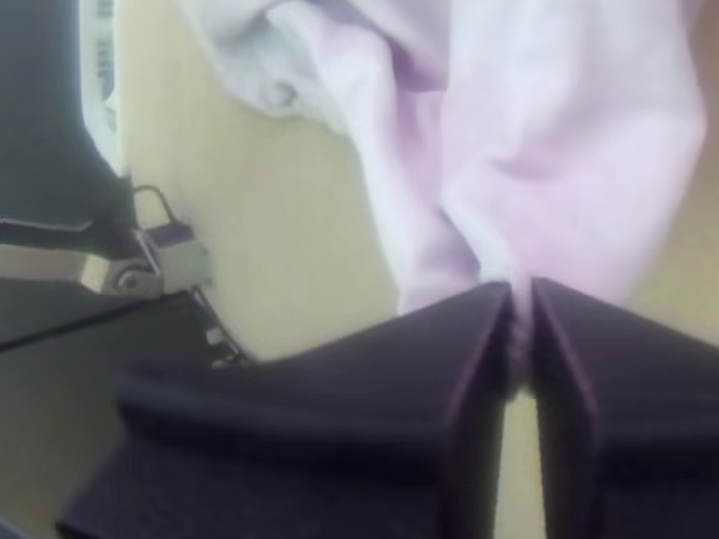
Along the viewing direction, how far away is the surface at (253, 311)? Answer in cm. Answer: about 59.3 centimeters
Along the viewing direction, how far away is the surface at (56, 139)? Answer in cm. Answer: about 119.3 centimeters
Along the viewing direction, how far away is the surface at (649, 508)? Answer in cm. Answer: about 3.6 centimeters
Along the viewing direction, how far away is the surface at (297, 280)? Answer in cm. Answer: about 48.6 centimeters
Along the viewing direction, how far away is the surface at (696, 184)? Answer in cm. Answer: about 19.9 centimeters
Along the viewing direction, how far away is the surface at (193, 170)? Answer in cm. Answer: about 61.3 centimeters
